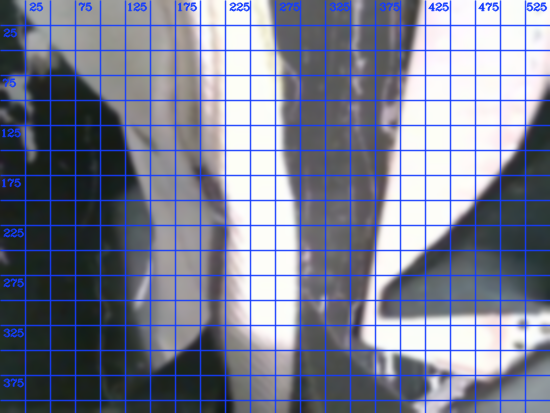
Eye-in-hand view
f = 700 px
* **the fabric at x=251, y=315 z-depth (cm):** 9.7
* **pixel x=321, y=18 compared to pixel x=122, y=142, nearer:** pixel x=122, y=142
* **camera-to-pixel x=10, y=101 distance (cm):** 20.7
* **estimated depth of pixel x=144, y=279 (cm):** 25.4
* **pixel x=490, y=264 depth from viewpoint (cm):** 26.6
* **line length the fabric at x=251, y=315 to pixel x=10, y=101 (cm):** 14.2
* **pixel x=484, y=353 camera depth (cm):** 31.8
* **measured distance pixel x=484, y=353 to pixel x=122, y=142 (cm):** 19.0
